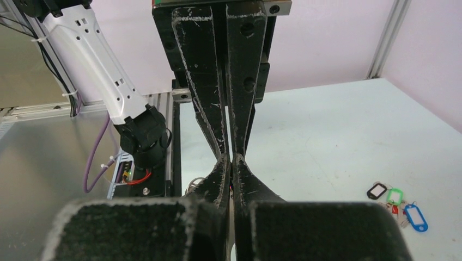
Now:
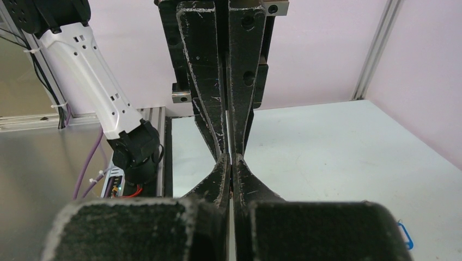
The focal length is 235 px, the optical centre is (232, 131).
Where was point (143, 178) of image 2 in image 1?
[152, 163]
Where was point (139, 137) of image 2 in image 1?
[144, 123]
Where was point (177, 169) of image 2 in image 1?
[186, 153]
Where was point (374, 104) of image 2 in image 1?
[390, 82]
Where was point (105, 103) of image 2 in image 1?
[110, 89]
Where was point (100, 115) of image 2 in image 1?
[106, 101]
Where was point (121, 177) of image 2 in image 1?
[131, 162]
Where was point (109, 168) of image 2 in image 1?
[119, 154]
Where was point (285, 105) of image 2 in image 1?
[295, 87]
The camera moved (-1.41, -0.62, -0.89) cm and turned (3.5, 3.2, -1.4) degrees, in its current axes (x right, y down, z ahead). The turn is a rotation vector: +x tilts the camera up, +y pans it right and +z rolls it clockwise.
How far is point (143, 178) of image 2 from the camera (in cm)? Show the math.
In image 1: (152, 163)
Lens distortion: small
Without the rotation = (152, 163) rotated by (-3.5, -3.2, 1.4) degrees = (135, 176)
Shift in x = 135 - 143 = -8 px, too small to triangulate
Estimated depth ~ 50.0 cm
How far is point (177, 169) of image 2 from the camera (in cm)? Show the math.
In image 1: (186, 153)
Lens distortion: small
Without the rotation = (186, 153) rotated by (-3.5, -3.2, 1.4) degrees = (171, 167)
Shift in x = 171 - 177 = -6 px, too small to triangulate
Estimated depth ~ 56.8 cm
